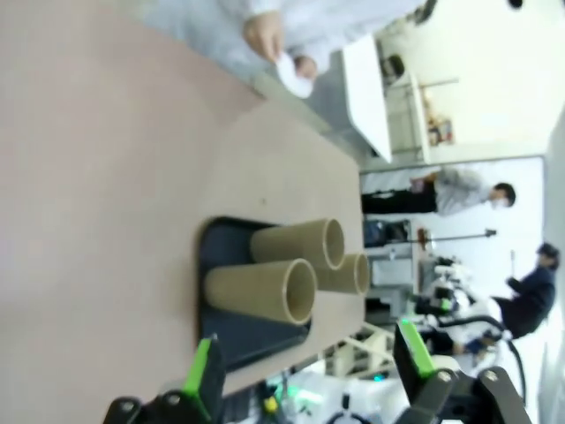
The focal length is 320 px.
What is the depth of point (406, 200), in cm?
245.8
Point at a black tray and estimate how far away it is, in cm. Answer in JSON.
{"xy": [250, 339], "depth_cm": 56.7}
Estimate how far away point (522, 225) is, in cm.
245.6
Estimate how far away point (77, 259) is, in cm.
32.3
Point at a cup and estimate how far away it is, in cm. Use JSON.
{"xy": [274, 291], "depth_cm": 40.7}
